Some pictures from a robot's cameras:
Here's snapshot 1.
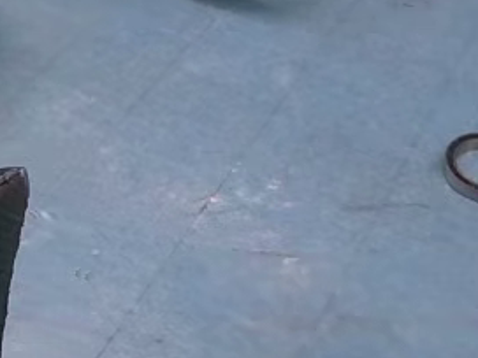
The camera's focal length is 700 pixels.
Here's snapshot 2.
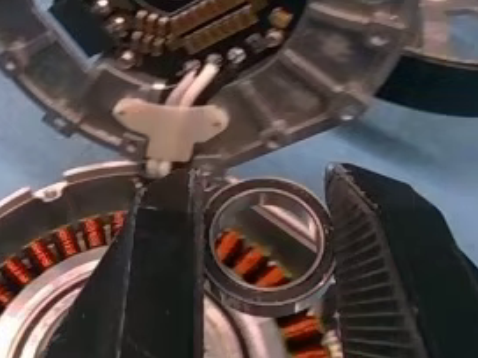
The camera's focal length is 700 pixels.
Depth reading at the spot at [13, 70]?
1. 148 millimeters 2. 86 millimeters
1

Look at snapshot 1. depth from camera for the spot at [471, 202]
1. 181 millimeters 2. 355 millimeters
1

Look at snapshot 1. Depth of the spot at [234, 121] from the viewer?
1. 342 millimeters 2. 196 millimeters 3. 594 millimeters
2

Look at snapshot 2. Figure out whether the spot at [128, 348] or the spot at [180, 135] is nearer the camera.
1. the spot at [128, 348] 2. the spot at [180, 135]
1

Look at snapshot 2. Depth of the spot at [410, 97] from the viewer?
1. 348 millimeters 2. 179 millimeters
2

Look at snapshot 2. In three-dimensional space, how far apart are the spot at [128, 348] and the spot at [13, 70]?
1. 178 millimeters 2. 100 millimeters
2

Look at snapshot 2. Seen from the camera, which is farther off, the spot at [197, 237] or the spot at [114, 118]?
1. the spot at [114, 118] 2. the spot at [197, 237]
1

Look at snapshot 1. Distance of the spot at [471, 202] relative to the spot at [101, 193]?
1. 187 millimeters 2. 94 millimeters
2

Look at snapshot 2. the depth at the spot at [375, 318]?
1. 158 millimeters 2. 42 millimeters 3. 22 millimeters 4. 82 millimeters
4

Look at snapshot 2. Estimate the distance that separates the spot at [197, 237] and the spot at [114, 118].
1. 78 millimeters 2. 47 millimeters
1

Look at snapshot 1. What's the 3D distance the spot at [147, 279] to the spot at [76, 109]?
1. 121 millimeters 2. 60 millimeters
2

